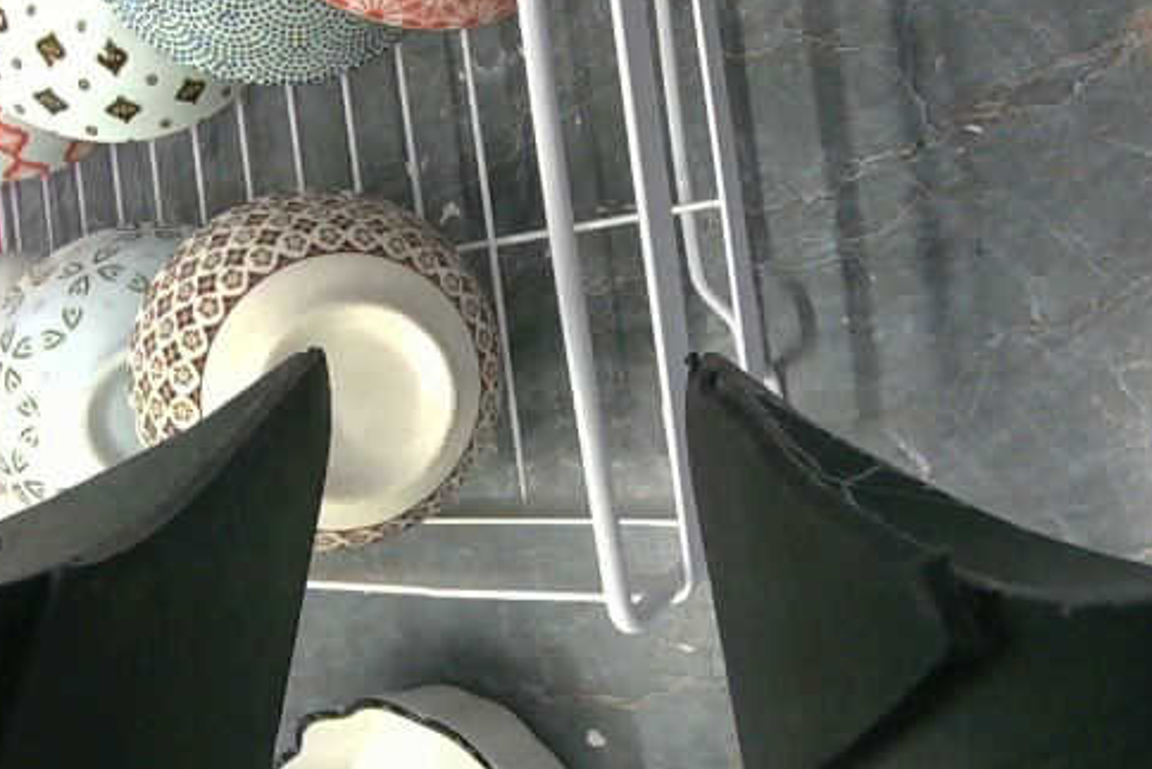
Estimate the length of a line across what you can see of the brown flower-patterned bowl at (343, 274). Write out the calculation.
True size ~ 10.7 cm
Opposite edges: (168, 262), (486, 453)
Apparent size = sqrt((486 - 168)**2 + (453 - 262)**2) = 371 px
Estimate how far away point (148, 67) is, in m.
0.298
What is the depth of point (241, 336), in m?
0.235
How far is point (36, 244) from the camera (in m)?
0.483
